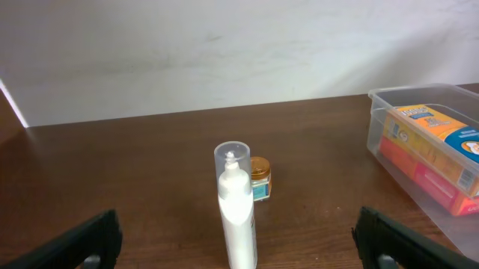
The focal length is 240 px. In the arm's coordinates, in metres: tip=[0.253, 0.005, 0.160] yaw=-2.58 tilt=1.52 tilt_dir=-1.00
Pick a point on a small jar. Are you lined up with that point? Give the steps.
Small jar: at (260, 164)
Where the gripper would land if it went straight down: below the image
Offset right in the image ~ 0.017 m
Offset up in the image ~ 0.192 m
Image right, in the arm's axes = (cos(yaw), sin(yaw)) = (cos(-2.58), sin(-2.58)) = (-0.846, -0.533)
Image up, in the arm's axes = (-sin(yaw), cos(yaw)) = (0.533, -0.846)
Move = offset right * image right + offset up * image up = 0.017 * (-0.846, -0.533) + 0.192 * (0.533, -0.846) = (0.088, -0.171) m
Goal = tip + move = (0.253, 0.005) + (0.088, -0.171) = (0.341, -0.166) m
Length of the move = sqrt(0.088**2 + (-0.171)**2) = 0.192 m
Lined up (within 0.02 m)? 0.192 >= 0.02, so no
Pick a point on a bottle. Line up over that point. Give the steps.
Bottle: at (232, 152)
Where the gripper would land if it went straight down: below the image
Offset right in the image ~ -0.008 m
Offset up in the image ~ 0.094 m
Image right, in the arm's axes = (cos(yaw), sin(yaw)) = (cos(-2.58), sin(-2.58)) = (-0.846, -0.533)
Image up, in the arm's axes = (-sin(yaw), cos(yaw)) = (0.533, -0.846)
Move = offset right * image right + offset up * image up = -0.008 * (-0.846, -0.533) + 0.094 * (0.533, -0.846) = (0.057, -0.075) m
Goal = tip + move = (0.253, 0.005) + (0.057, -0.075) = (0.310, -0.070) m
Length of the move = sqrt(0.057**2 + (-0.075)**2) = 0.094 m
Lined up before the move (within 0.02 m)? 0.094 >= 0.02, so no
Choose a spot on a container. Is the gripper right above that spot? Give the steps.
Container: at (423, 137)
Where the gripper would land if it went straight down: below the image
Offset right in the image ~ 0.204 m
Offset up in the image ~ 0.174 m
Image right, in the arm's axes = (cos(yaw), sin(yaw)) = (cos(-2.58), sin(-2.58)) = (-0.846, -0.533)
Image up, in the arm's axes = (-sin(yaw), cos(yaw)) = (0.533, -0.846)
Move = offset right * image right + offset up * image up = 0.204 * (-0.846, -0.533) + 0.174 * (0.533, -0.846) = (-0.080, -0.256) m
Goal = tip + move = (0.253, 0.005) + (-0.080, -0.256) = (0.173, -0.251) m
Length of the move = sqrt((-0.080)**2 + (-0.256)**2) = 0.268 m
Lined up (within 0.02 m)? 0.268 >= 0.02, so no
